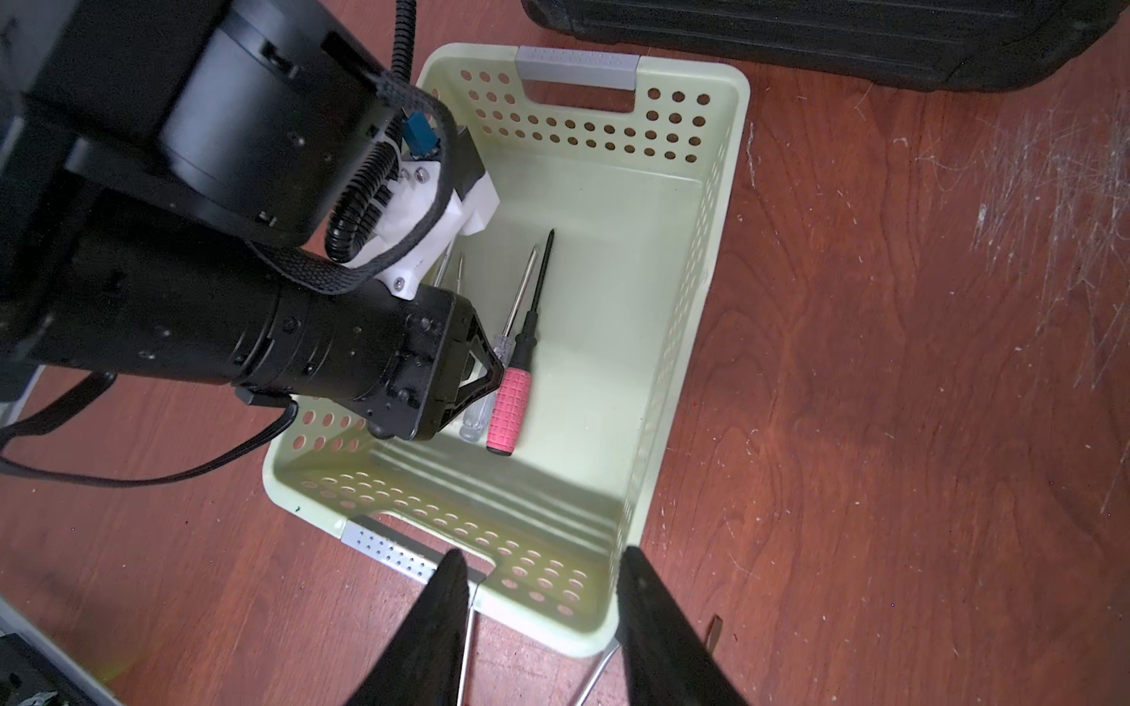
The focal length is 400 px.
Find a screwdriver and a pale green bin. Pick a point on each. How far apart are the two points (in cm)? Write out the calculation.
Screwdriver: pixel (512, 403), depth ≈ 27.1 cm
Pale green bin: pixel (547, 510), depth ≈ 26.6 cm
Offset across the image ≈ 7.1 cm
Depth offset = 27.1 − 26.6 = 0.5 cm
Straight-line distance = √(offset across the image² + depth offset²) = √(7.1² + 0.5²) = 7.1 cm
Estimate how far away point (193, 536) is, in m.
0.323
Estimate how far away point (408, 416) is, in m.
0.183
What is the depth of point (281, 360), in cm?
14.6
